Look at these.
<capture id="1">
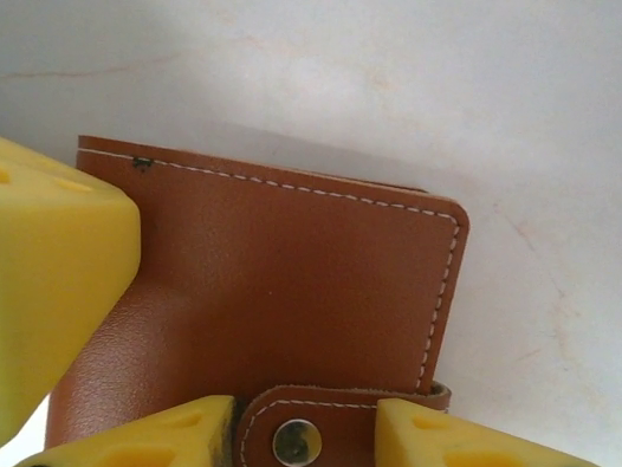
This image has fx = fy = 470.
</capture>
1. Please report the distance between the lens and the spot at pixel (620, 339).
Approx. 105 mm
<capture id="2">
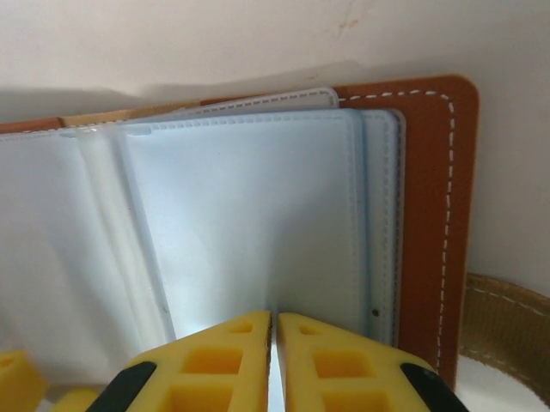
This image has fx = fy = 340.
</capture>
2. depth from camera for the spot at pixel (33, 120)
Approx. 97 mm
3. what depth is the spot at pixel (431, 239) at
Approx. 71 mm
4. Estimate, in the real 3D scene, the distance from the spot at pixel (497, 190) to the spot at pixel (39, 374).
Approx. 171 mm
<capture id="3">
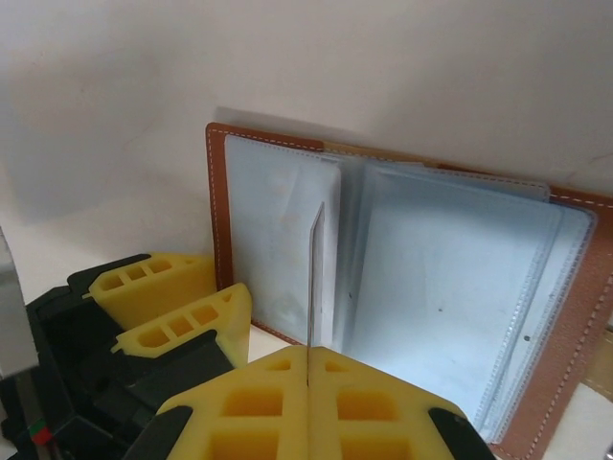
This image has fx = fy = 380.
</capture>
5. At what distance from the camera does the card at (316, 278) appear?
Approx. 165 mm
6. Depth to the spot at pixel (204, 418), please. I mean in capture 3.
Approx. 60 mm
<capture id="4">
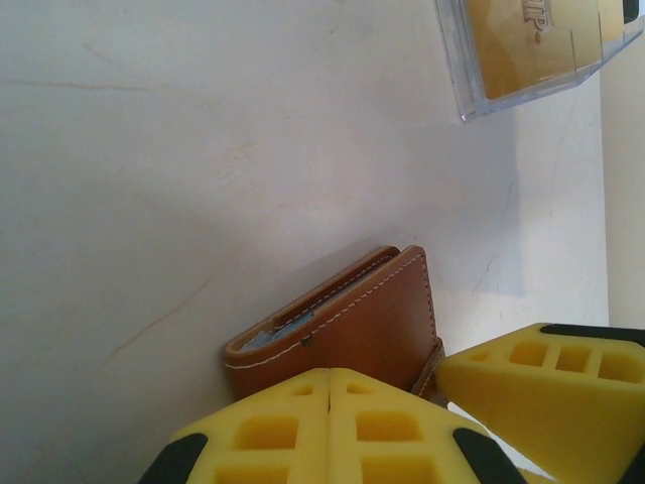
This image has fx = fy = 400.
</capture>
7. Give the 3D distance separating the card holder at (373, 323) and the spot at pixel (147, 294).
Approx. 60 mm
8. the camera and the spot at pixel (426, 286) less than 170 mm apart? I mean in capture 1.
Yes
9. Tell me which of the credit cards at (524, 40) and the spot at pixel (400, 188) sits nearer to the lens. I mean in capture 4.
The spot at pixel (400, 188)
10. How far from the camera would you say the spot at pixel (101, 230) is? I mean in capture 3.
Approx. 264 mm
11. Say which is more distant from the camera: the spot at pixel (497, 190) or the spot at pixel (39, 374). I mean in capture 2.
The spot at pixel (39, 374)
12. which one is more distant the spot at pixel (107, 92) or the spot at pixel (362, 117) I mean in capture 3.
The spot at pixel (107, 92)
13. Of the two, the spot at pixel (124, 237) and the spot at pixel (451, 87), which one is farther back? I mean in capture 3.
The spot at pixel (124, 237)
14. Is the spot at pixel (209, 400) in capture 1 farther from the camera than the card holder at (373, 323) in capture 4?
No
